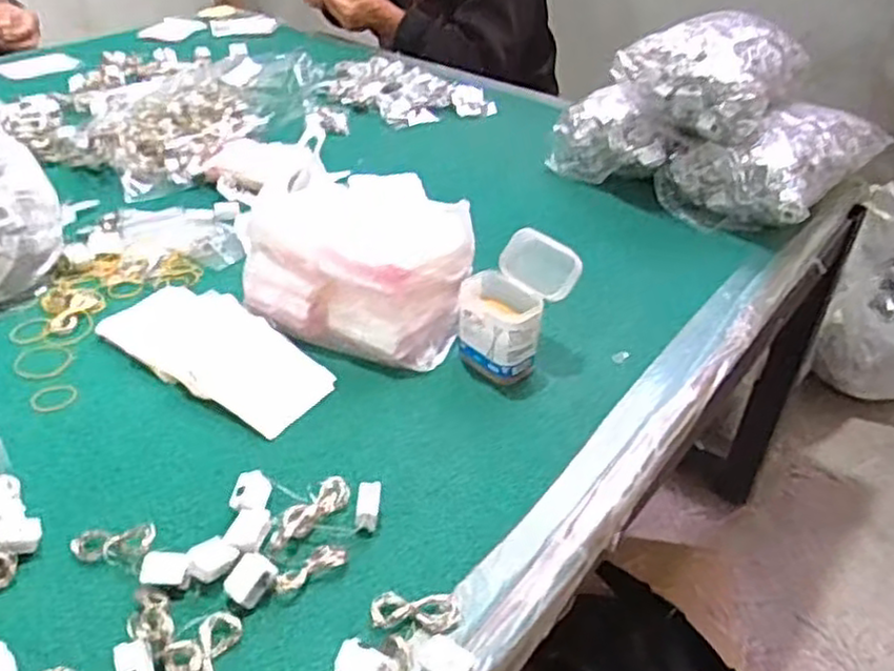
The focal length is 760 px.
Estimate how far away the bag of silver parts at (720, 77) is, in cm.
87.5
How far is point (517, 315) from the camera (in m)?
0.590
